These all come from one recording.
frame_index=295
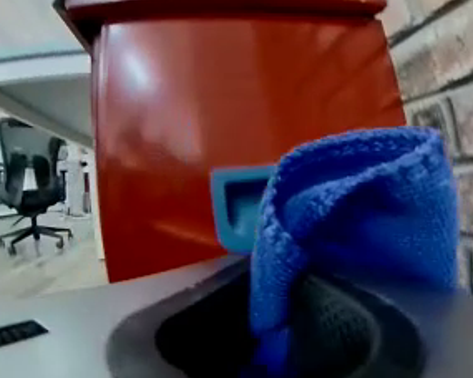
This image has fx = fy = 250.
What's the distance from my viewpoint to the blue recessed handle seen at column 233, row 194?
~11.4cm
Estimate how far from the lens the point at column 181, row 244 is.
~11.5cm
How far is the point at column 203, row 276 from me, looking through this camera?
~9.2cm
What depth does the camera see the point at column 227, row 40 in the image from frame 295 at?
~11.2cm
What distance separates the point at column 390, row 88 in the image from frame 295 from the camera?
~13.2cm
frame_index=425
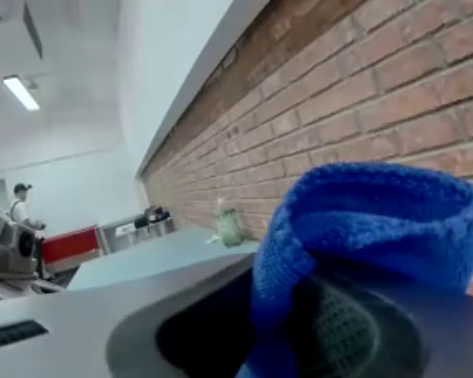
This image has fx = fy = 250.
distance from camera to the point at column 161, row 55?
~103.0cm
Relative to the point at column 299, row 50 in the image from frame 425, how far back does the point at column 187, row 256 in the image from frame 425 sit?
~70.6cm
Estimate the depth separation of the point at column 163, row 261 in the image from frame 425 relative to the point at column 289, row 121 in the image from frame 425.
~62.7cm
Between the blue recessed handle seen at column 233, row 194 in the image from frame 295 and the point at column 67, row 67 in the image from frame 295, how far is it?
~60.6cm
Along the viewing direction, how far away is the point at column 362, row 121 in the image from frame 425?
~44.3cm
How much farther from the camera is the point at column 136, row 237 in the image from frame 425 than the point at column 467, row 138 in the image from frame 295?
282.5cm
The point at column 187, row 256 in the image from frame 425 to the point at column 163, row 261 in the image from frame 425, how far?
~13.8cm
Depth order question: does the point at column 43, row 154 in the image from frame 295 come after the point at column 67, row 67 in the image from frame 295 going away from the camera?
yes
